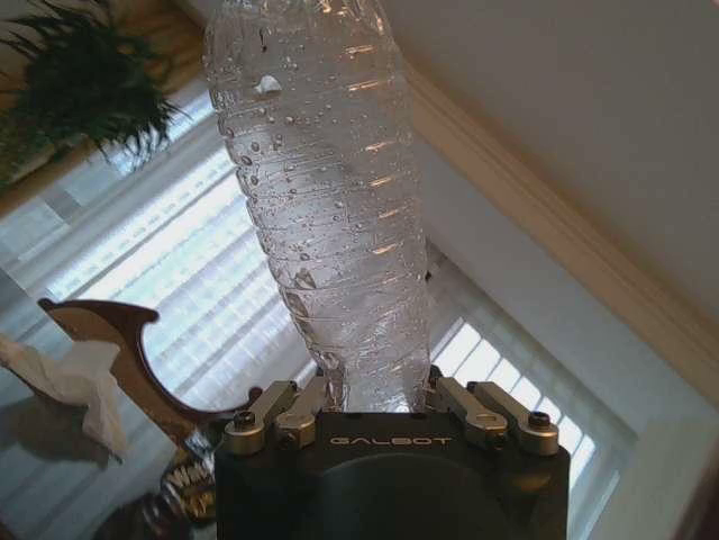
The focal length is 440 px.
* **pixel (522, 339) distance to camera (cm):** 282
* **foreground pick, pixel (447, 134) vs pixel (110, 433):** pixel (110, 433)
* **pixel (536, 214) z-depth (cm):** 182
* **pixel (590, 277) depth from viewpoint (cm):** 179
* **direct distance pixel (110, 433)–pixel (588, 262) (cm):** 184
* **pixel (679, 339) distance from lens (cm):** 178
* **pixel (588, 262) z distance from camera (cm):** 180
